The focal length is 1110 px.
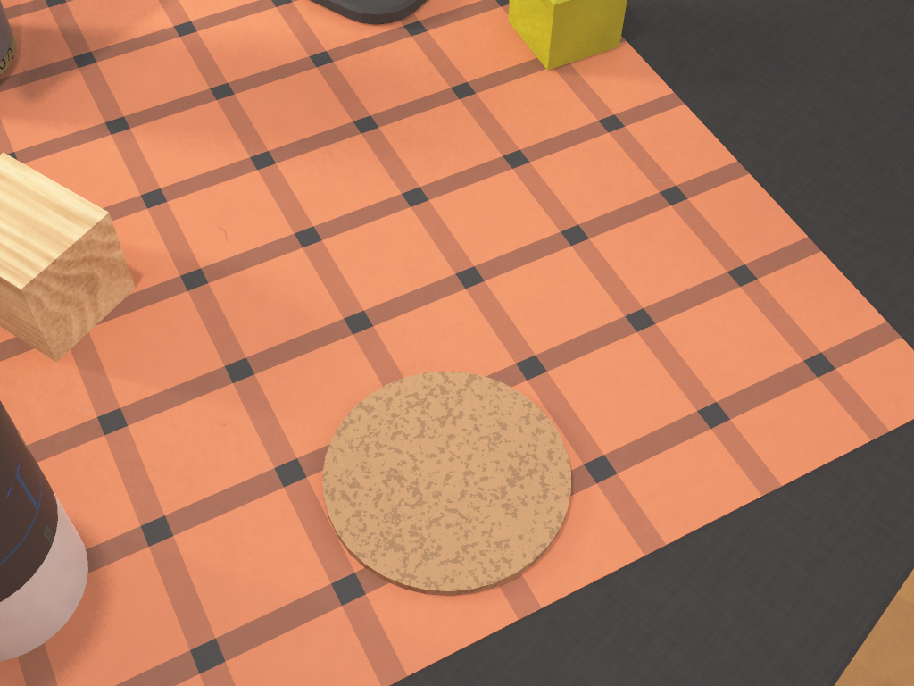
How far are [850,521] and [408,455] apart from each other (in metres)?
0.17

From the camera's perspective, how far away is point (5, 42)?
0.55 m

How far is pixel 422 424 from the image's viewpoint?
17.18 inches

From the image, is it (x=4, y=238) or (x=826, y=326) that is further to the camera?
(x=826, y=326)

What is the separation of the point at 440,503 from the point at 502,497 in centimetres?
2.4

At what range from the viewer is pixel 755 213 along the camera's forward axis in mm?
510

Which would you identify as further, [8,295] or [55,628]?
[8,295]

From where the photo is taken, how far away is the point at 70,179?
516 millimetres

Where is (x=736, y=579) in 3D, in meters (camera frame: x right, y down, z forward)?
(0.102, 0.086, 0.406)

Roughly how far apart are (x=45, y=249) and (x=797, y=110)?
1.173ft

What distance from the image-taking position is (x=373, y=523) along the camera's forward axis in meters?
0.41

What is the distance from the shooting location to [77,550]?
1.283ft

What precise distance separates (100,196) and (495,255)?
18.3 centimetres

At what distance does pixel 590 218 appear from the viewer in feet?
1.66

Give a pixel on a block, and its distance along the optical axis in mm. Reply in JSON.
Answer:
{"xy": [54, 261], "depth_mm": 426}

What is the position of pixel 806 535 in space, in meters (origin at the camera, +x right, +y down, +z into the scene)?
(0.131, 0.072, 0.416)

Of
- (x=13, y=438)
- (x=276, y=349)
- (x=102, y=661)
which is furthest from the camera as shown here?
(x=276, y=349)

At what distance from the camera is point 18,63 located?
22.10 inches
